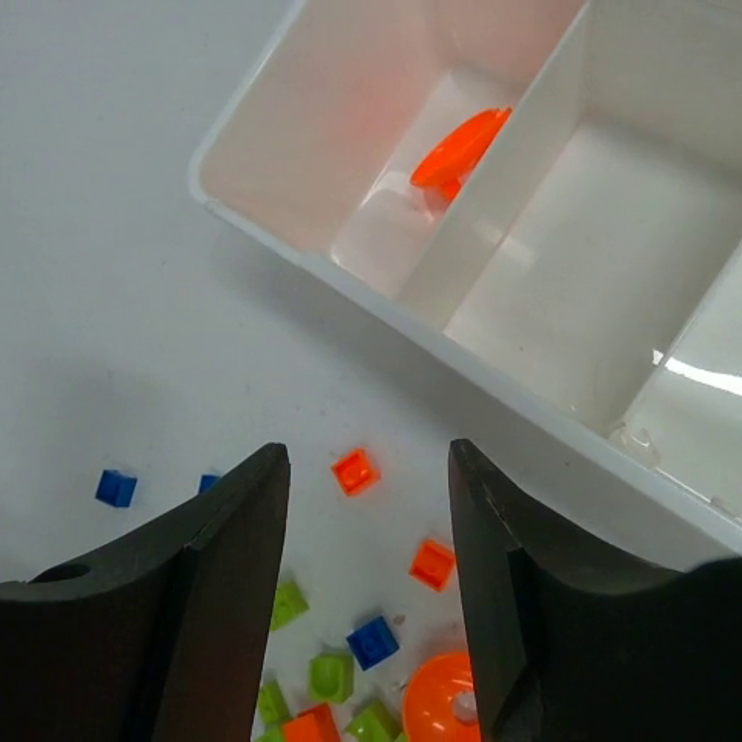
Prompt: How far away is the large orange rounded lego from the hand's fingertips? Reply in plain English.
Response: The Euclidean distance from the gripper fingertips to the large orange rounded lego is 0.140 m.

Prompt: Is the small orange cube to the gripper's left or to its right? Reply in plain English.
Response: In the photo, the small orange cube is found to the left of the gripper.

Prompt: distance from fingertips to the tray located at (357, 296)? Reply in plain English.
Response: The gap between the jaw tips and the tray is about 0.059 m.

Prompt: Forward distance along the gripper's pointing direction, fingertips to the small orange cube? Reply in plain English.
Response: Along the tool axis, the small orange cube sits beyond the tool tip by 0.062 m.

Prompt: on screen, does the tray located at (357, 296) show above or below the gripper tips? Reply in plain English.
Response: The tray located at (357, 296) appears above the gripper tips in the camera image.

